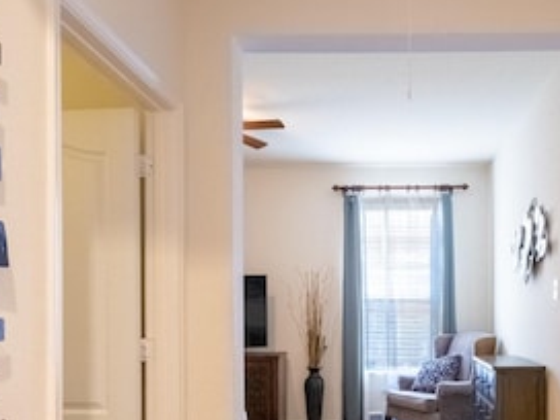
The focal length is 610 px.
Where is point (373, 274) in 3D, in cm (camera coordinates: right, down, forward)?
(101, 69, 636)

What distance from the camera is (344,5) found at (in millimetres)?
2731

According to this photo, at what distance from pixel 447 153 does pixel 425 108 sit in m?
1.44

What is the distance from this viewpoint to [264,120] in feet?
16.1

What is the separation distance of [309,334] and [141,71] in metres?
4.39

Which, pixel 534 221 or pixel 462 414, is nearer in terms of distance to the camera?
pixel 534 221

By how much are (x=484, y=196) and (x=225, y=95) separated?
4.24m

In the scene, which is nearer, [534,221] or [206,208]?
[206,208]

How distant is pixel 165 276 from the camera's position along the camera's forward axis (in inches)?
103

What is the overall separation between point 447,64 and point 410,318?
319cm

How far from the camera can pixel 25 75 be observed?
65.0 inches

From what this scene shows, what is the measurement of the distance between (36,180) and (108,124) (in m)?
1.11

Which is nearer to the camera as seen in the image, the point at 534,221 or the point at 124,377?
the point at 124,377

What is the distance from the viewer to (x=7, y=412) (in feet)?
4.85

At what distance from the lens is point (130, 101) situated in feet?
8.78

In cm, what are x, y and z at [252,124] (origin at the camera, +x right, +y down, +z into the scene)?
(-16, -61, 481)

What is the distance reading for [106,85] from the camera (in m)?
2.66

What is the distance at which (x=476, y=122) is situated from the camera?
4.97 meters

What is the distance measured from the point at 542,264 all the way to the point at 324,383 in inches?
121

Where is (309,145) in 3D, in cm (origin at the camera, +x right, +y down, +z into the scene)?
(33, -59, 593)

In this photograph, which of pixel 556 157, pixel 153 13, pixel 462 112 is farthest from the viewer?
pixel 462 112

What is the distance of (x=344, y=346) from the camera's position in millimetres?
6237

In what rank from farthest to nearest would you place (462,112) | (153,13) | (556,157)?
(462,112) > (556,157) > (153,13)
